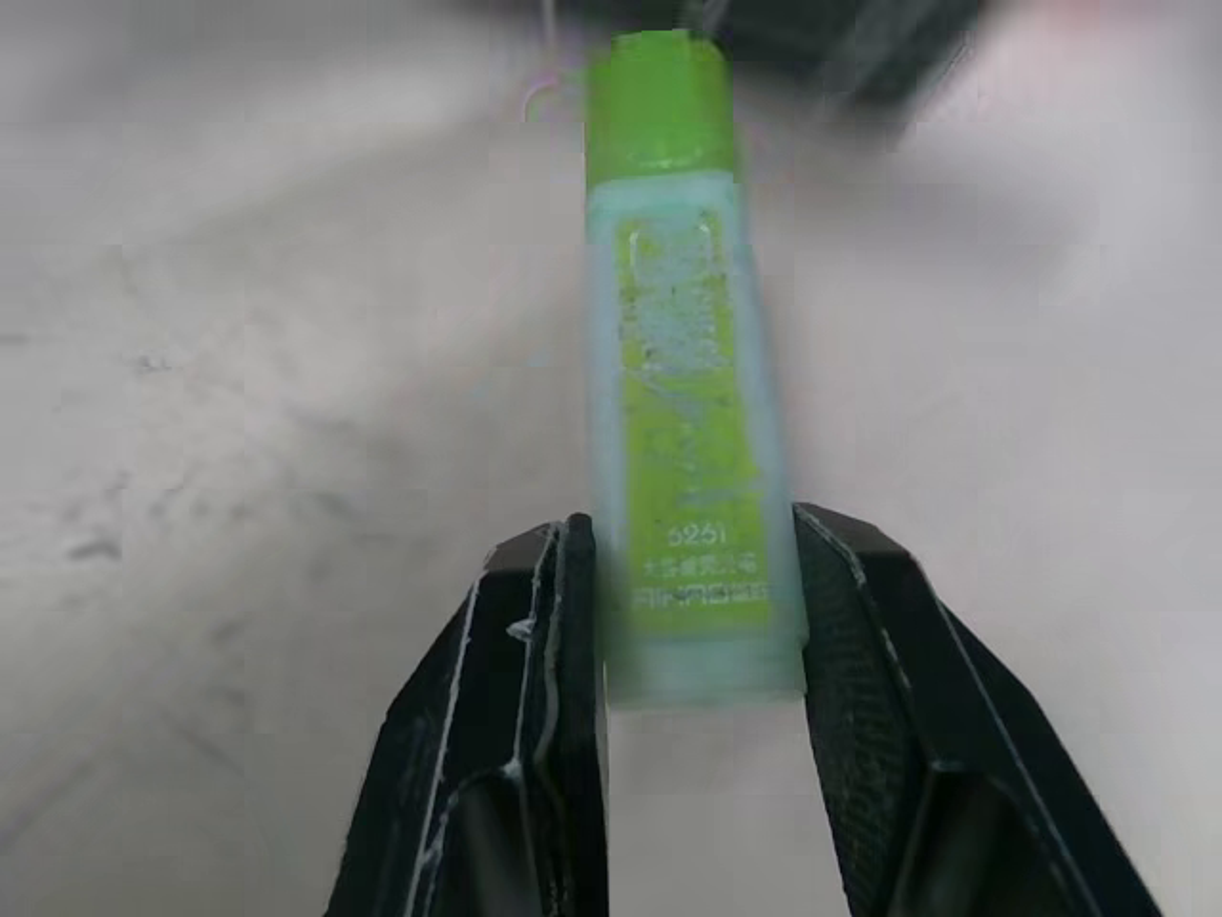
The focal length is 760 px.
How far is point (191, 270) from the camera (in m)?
0.170
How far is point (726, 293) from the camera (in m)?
0.098
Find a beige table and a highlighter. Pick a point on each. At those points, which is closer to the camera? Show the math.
Beige table: at (231, 423), depth ≈ 15.5 cm
Highlighter: at (686, 365), depth ≈ 9.4 cm
Compare the depths: 9.4 < 15.5
Closer: highlighter
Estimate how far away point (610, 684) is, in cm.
8.3
